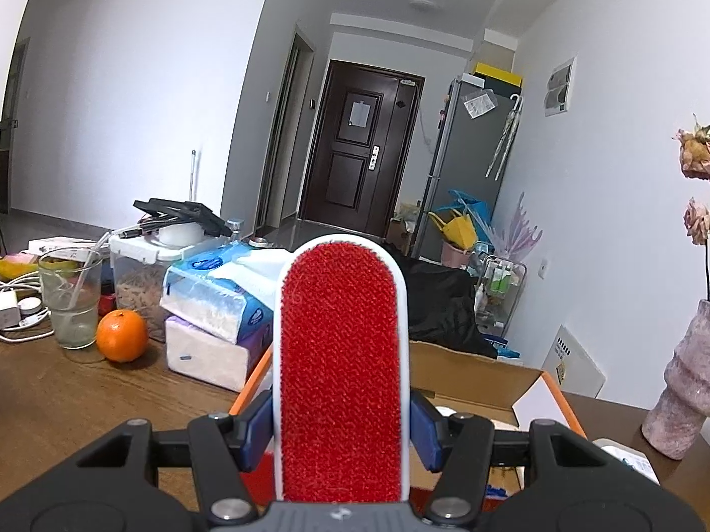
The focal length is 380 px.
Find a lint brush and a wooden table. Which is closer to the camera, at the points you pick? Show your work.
Lint brush: at (342, 365), depth ≈ 13.6 cm
Wooden table: at (68, 403), depth ≈ 30.3 cm
Depths: 13.6 < 30.3
Closer: lint brush
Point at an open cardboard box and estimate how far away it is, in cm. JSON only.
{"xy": [469, 374], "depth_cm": 45.3}
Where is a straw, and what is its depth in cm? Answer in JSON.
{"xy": [87, 264], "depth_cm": 38.9}
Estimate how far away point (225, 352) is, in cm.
37.8
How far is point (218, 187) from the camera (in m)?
2.547
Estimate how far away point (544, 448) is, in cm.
7.9
